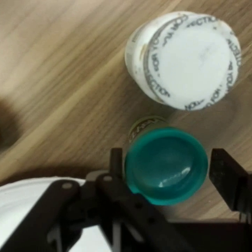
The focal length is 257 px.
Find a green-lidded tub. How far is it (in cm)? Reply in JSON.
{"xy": [165, 167], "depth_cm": 16.0}
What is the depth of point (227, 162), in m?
0.142
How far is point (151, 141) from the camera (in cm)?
15.3
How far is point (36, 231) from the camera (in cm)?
8.8
